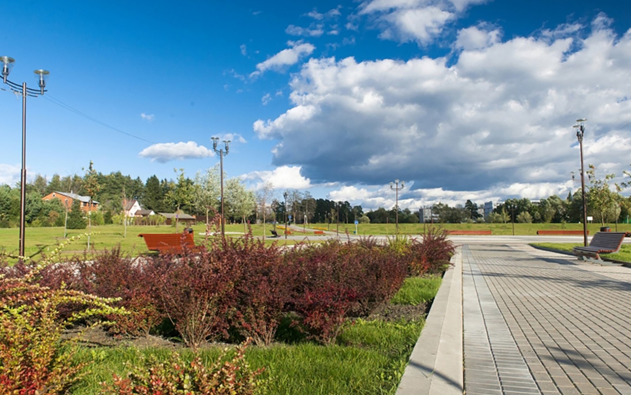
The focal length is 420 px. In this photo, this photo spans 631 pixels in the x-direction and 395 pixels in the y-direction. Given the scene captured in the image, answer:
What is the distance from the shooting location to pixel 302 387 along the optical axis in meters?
3.20

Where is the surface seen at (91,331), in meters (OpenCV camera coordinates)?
(-2.85, 1.71, 5.39)

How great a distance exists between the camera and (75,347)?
2.87 meters

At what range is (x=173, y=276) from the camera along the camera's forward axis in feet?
16.0

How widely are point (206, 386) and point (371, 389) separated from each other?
159 centimetres

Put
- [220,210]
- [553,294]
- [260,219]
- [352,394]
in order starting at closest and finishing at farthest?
[352,394], [553,294], [220,210], [260,219]

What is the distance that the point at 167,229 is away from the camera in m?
42.9

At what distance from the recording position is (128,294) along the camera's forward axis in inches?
192

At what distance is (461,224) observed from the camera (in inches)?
2583

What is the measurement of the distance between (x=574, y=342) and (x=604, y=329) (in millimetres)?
937

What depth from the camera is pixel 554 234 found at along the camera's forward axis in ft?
154

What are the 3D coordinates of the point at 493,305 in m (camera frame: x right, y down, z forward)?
(3.07, 1.86, 7.32)

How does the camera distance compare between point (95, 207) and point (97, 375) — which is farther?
point (95, 207)

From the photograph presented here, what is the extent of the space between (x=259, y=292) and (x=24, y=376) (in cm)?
243

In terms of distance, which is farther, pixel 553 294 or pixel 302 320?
pixel 553 294

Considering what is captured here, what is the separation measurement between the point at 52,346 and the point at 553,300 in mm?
7755

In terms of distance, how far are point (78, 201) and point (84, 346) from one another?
49.3 metres

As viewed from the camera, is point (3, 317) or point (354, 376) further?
point (354, 376)

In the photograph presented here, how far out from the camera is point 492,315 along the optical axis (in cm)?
648

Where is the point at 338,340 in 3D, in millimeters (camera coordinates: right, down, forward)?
(266, 1655, 4885)

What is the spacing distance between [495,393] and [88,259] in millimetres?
6107

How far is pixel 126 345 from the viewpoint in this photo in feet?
15.2

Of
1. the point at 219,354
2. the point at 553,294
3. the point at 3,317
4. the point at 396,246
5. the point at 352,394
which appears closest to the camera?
the point at 3,317
